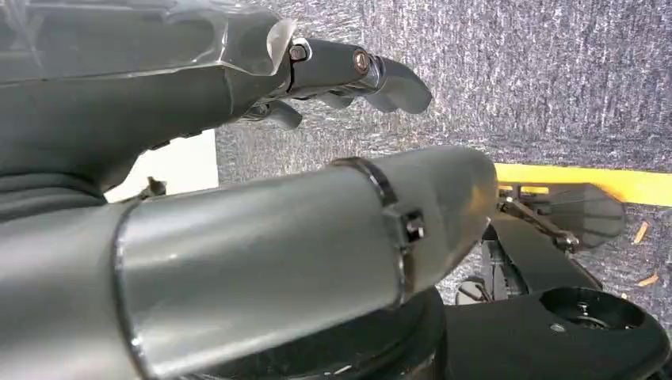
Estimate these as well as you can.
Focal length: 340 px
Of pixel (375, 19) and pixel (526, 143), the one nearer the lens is pixel (526, 143).
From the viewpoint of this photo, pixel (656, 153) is 16.5 inches away.
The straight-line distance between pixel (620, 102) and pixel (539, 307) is 15.3 inches.
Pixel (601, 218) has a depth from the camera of 17.8 inches.
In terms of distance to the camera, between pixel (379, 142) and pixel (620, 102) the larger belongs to pixel (379, 142).
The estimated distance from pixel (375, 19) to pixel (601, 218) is 19.2 inches.
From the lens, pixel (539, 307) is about 7.6 inches away.
